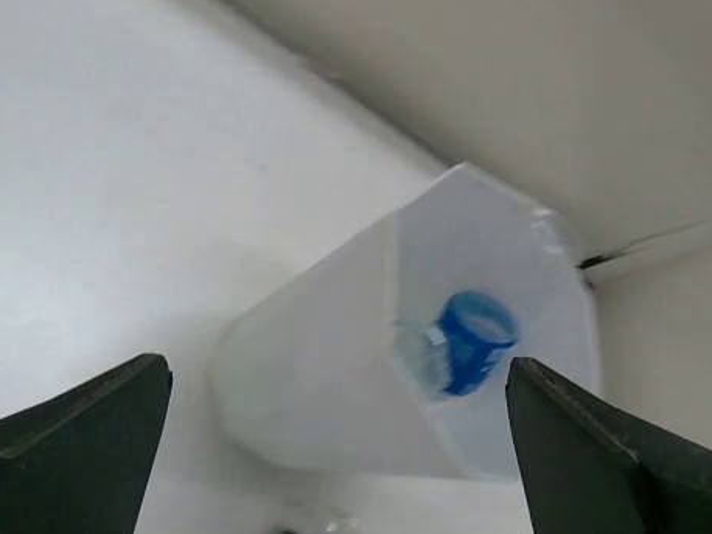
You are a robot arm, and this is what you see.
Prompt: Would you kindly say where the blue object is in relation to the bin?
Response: Inside the bin

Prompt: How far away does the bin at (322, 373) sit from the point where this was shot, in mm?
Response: 387

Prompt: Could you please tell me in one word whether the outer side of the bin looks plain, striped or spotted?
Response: Plain

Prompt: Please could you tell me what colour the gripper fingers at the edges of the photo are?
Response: Black or very dark grey

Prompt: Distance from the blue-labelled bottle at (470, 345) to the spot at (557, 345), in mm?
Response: 67

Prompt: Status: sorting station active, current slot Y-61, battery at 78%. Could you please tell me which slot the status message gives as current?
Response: The current slot is Y-61.

